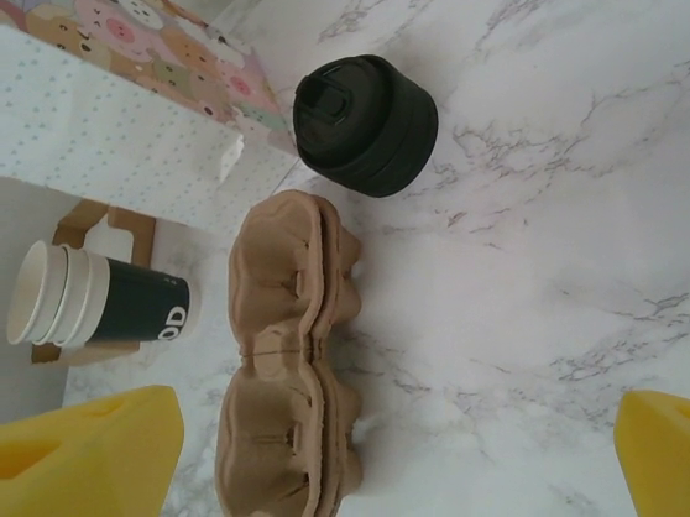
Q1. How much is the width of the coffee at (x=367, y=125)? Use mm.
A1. Around 103mm

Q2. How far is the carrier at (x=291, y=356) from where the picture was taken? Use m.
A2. Around 0.303m

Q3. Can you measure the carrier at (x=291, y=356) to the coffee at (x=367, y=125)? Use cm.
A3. Around 15.2cm

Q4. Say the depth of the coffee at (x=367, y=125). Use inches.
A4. Around 12.0in

